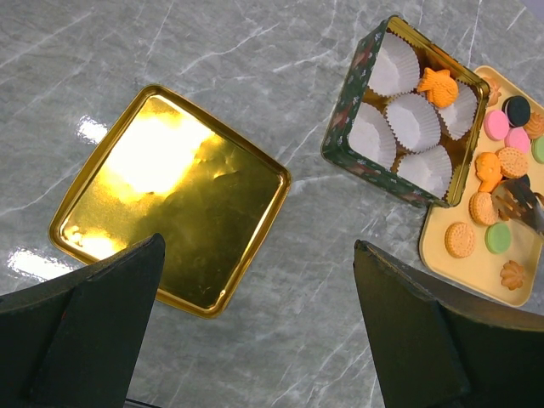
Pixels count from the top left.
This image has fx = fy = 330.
Horizontally in the frame, is the tray seen at 172,173 to the right or left of the hand?
left

Should the round brown cookie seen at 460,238 be moved right or left so that it lands in the horizontal middle of the photo?
left

To get the tray seen at 172,173 to the round brown cookie, which way does it have to go in the frame: down or up?
down

Would 7 centimetres of travel straight ahead put the fingertips further forward than the tray seen at 172,173?
no

